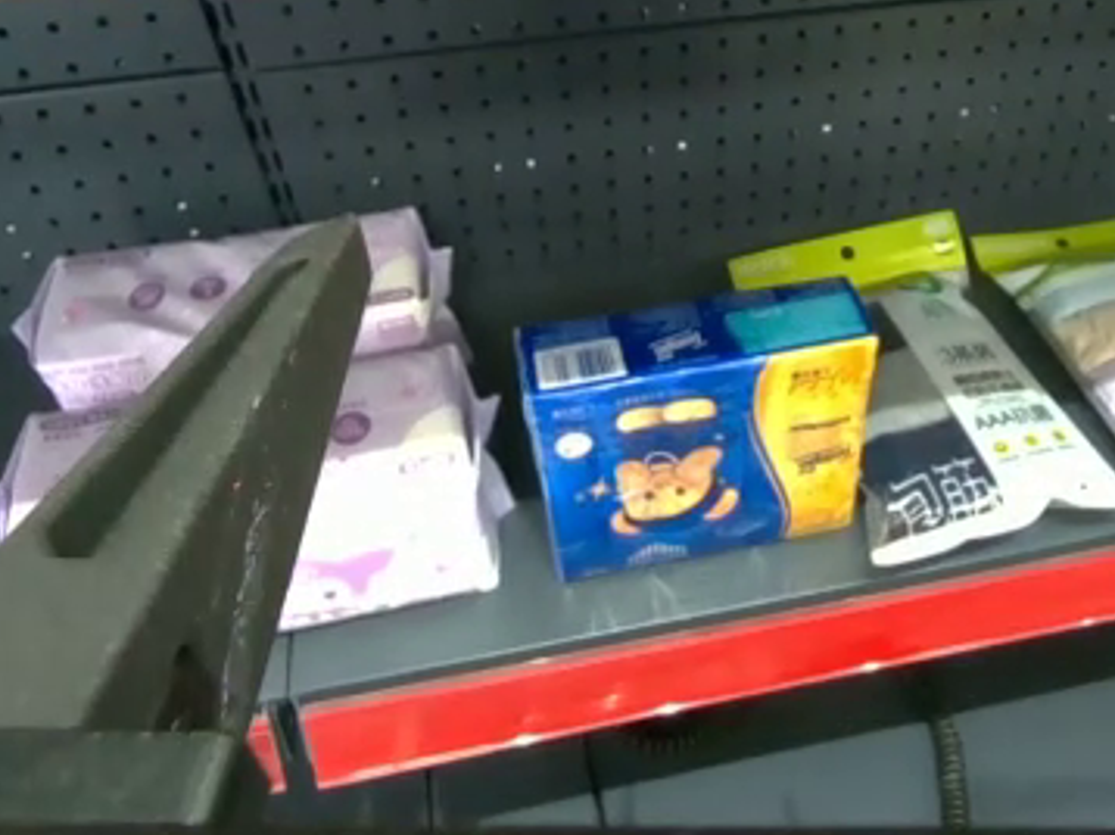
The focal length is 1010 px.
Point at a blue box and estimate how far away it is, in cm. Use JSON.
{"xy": [696, 397], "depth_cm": 46.0}
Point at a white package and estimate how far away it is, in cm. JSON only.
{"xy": [412, 503], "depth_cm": 47.6}
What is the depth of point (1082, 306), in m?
0.648
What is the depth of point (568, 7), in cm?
57.6
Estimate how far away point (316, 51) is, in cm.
56.5
